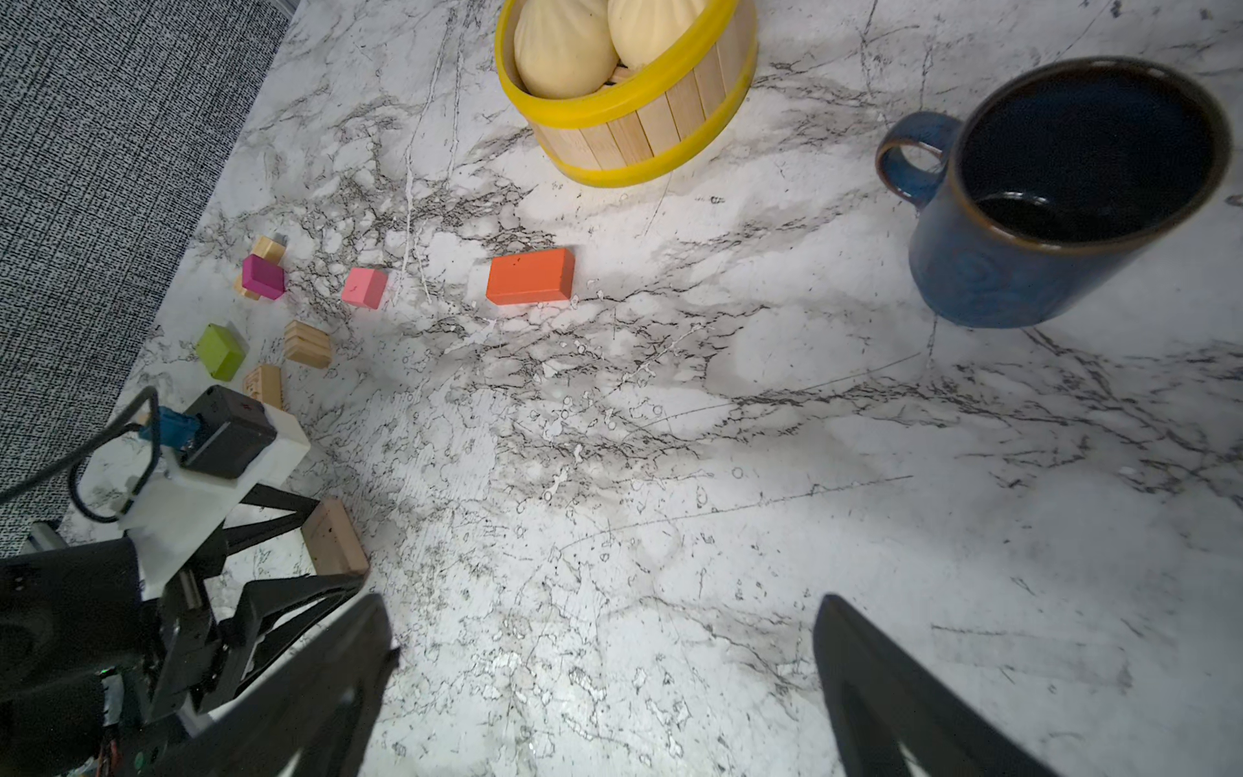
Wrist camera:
Which way, rightward or leftward in the camera's view, must the mug be slid to knock into the small tan block at pixel (330, 535)?
leftward
After mirroring the image horizontally, which of the two has the smaller x coordinate, the orange block at pixel (528, 276) or the mug?
the mug
Would pushing the orange block at pixel (528, 276) to the left, as seen from the camera, move it toward the small tan block at pixel (330, 535)?
yes
If a grayscale depth render shows close things white and distant things black, which would be blacker, the mug or the orange block at pixel (528, 276)?
the orange block
Sorting objects by depth in ascending order, with depth measured from the camera, which comes first, the small tan block at pixel (330, 535) or the mug?
the mug
If y increases upward from the bottom of the image, is the y of the mug minus the y of the small tan block at pixel (330, 535) positive or negative?
positive
